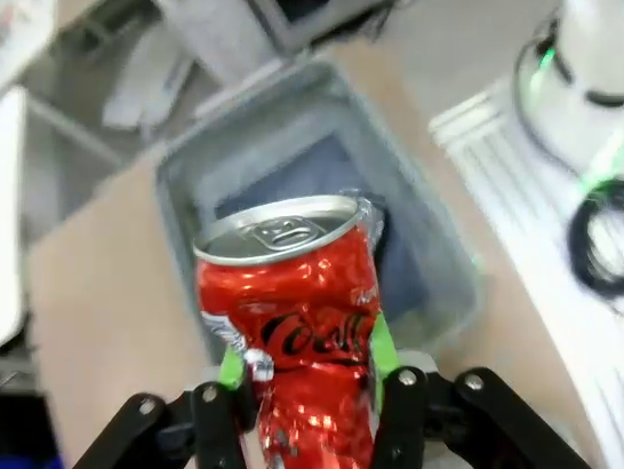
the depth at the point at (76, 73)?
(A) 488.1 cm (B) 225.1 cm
B
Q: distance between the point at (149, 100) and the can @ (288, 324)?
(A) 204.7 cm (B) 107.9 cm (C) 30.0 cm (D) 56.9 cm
A
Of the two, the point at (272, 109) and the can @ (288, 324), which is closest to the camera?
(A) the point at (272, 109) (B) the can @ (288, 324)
B
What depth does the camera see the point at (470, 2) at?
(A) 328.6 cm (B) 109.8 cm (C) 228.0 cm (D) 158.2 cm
D
